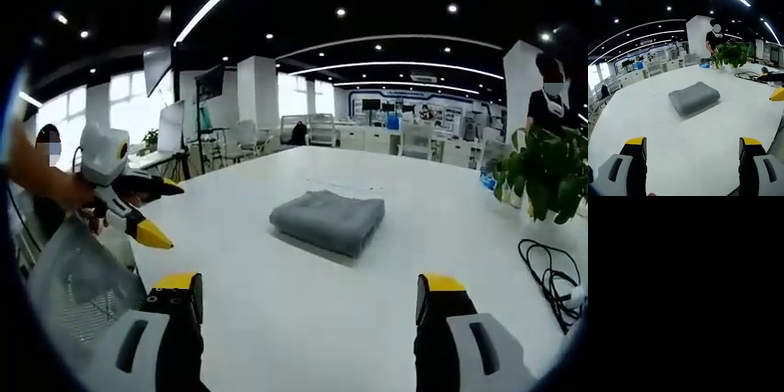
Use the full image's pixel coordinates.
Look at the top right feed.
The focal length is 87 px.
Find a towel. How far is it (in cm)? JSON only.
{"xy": [694, 98], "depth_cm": 33.7}
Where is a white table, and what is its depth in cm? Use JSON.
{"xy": [691, 139], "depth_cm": 22.3}
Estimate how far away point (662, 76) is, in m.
0.882
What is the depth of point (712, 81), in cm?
57.3
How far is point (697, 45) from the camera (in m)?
3.120
